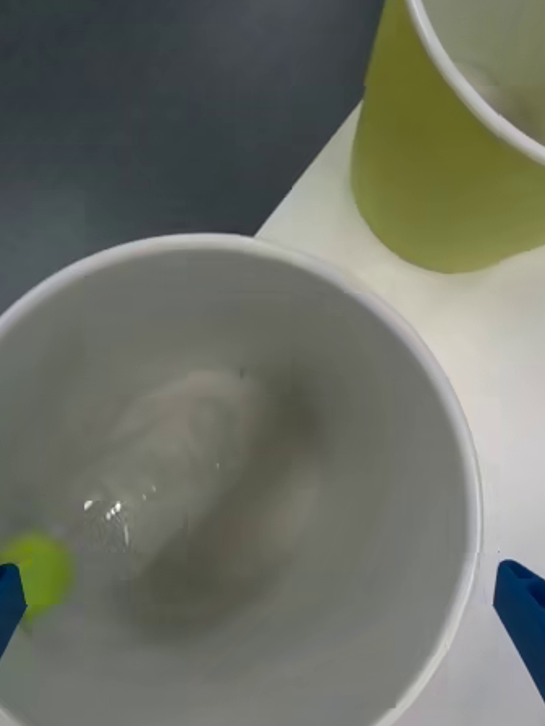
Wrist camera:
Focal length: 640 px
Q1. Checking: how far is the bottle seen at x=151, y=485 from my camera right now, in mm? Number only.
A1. 434

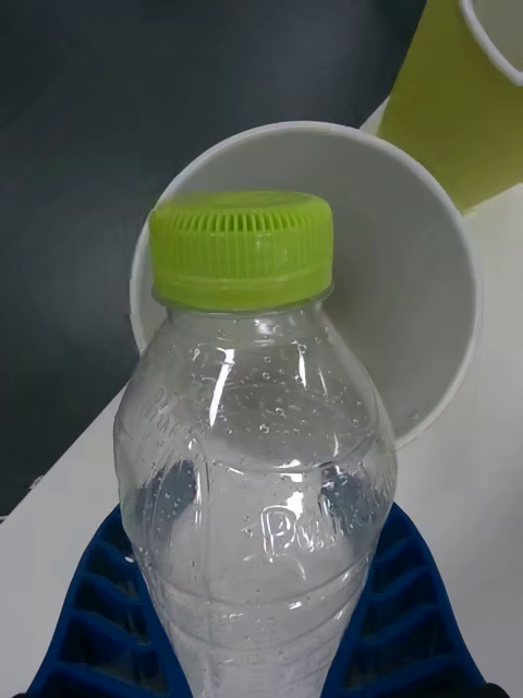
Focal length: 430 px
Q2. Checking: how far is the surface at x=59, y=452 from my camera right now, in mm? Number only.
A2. 468

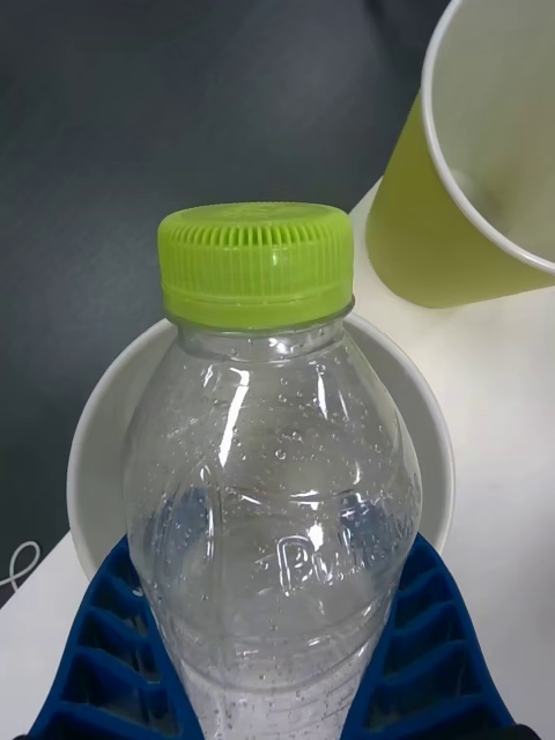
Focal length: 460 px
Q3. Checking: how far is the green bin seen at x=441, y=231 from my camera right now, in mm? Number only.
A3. 307

